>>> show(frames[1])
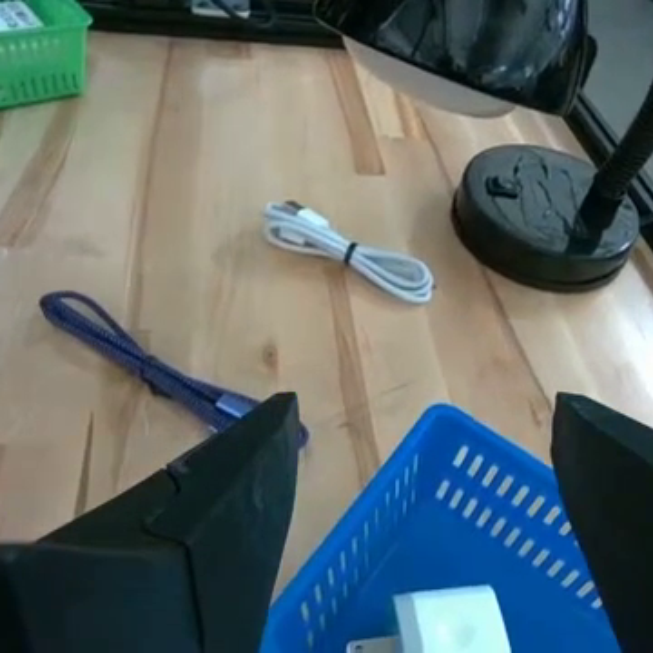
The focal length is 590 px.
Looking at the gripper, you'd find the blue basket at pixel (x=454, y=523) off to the right in this shot.
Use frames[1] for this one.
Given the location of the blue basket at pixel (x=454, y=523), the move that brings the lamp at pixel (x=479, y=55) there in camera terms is 1 centimeter to the left, 20 centimeters down and 2 centimeters forward.
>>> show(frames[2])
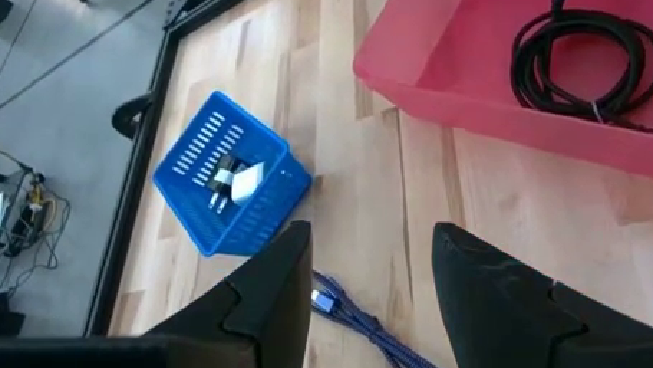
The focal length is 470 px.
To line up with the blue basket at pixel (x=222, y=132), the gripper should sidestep left.
